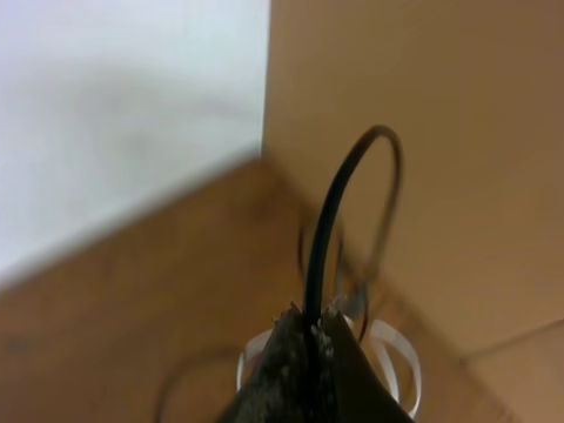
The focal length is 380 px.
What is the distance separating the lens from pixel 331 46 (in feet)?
1.204

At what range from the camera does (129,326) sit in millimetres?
448

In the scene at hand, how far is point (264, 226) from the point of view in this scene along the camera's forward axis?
53.8 centimetres

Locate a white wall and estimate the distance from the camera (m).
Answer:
(86, 129), 0.382 m

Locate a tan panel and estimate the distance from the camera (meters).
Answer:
(462, 141), 0.302 meters

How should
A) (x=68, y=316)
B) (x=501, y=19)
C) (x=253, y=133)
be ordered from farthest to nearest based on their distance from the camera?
(x=253, y=133)
(x=68, y=316)
(x=501, y=19)

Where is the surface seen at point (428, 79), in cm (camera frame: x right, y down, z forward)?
(11.8, -10.7, 29.9)

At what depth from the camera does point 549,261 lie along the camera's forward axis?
0.290 m

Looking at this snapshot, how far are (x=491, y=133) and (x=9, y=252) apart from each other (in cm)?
48.3

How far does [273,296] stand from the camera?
0.483 meters

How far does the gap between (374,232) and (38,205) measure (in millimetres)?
372

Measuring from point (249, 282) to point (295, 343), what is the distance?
421 millimetres

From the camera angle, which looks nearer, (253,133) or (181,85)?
(181,85)

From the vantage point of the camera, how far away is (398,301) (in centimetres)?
49.4

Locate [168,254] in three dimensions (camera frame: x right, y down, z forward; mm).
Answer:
(-145, 55, 501)

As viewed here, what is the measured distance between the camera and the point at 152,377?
1.378 feet

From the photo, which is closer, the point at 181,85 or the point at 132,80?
the point at 132,80

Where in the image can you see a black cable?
(327, 223)

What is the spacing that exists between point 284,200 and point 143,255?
0.676 feet

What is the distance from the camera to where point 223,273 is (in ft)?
1.621
